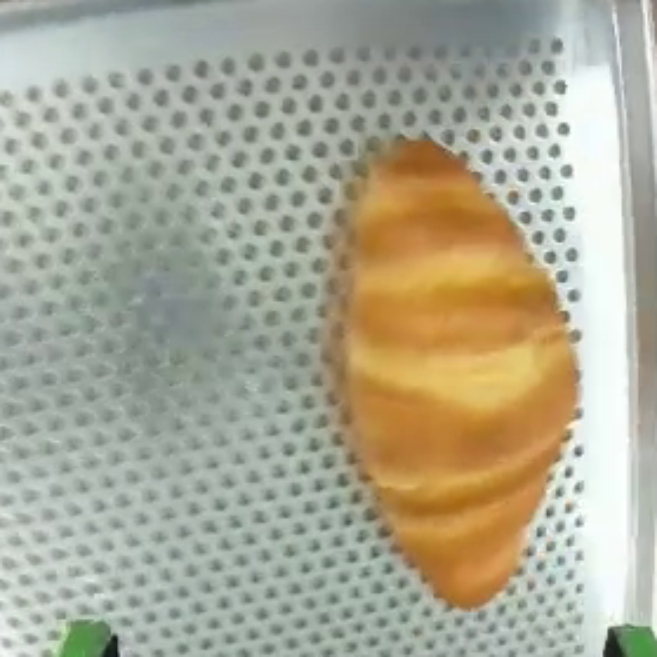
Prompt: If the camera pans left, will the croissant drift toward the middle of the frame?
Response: no

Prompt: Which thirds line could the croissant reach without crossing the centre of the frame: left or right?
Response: right

